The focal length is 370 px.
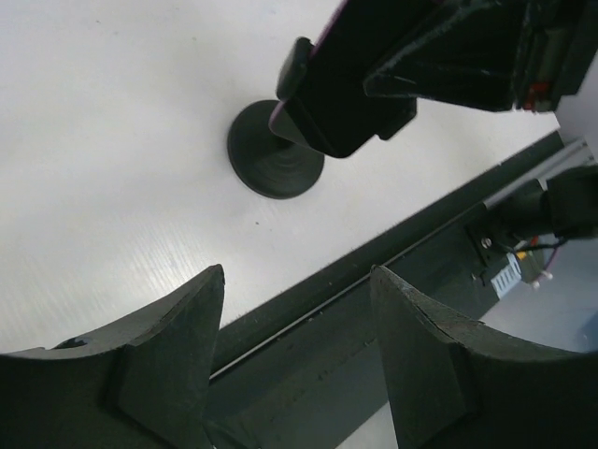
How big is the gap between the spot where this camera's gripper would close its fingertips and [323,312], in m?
0.255

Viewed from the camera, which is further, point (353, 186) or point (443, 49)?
point (353, 186)

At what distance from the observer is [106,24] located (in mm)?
347

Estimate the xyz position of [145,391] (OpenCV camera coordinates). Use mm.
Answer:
(-32, 33, 74)

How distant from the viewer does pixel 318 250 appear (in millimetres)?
405

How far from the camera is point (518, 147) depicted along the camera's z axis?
0.600 m

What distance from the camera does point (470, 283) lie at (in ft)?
1.610

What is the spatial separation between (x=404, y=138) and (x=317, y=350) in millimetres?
296

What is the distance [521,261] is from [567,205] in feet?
0.446

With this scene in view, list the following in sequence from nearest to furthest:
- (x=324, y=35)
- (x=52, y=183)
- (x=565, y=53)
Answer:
(x=565, y=53) < (x=324, y=35) < (x=52, y=183)

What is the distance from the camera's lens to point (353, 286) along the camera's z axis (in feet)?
1.377

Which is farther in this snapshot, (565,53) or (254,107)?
(254,107)

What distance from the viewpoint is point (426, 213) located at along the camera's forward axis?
489mm

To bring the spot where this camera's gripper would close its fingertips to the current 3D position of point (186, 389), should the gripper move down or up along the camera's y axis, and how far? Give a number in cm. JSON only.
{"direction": "down", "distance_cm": 2.6}

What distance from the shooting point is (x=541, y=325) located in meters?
0.543

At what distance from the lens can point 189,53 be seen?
0.379m

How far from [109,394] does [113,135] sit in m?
0.327

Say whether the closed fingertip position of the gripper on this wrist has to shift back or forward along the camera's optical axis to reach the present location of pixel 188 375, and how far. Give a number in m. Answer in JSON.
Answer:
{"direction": "back", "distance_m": 0.048}

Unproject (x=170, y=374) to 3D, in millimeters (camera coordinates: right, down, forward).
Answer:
(-32, 35, 88)

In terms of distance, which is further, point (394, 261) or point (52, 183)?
point (394, 261)

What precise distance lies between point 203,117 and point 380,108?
0.211m

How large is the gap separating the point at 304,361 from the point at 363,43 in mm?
294

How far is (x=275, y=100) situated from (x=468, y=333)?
14.48 inches

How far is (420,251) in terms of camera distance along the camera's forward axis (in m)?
0.467

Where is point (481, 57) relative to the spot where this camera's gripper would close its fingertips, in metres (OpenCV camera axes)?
(0.087, -0.098, 0.022)

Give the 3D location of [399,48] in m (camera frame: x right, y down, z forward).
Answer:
(0.050, -0.093, 0.186)

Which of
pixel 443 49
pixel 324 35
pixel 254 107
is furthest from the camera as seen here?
pixel 254 107
